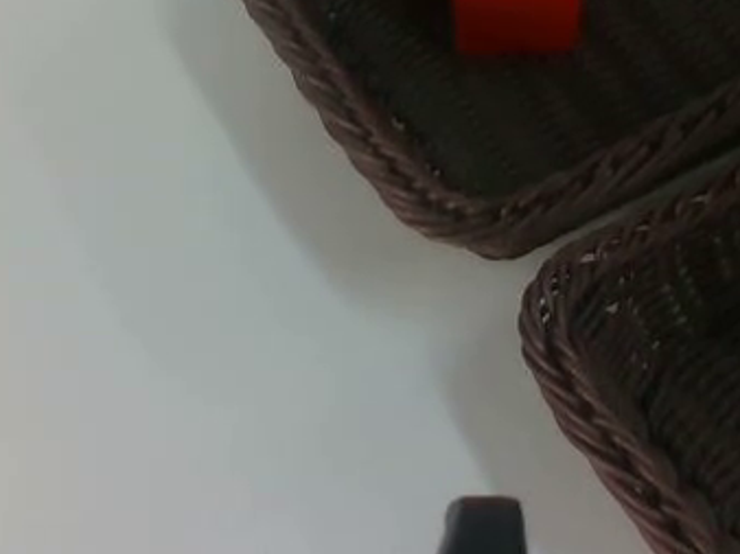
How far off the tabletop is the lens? 434 millimetres.
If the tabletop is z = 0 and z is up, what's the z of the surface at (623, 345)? 29 millimetres.
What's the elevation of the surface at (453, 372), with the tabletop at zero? 0 millimetres.
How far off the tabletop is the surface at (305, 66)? 71 millimetres.
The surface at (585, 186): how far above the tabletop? 71 millimetres.
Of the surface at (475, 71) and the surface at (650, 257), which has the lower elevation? The surface at (475, 71).
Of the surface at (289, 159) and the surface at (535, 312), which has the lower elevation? The surface at (289, 159).
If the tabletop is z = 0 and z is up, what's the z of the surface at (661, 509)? 62 millimetres.
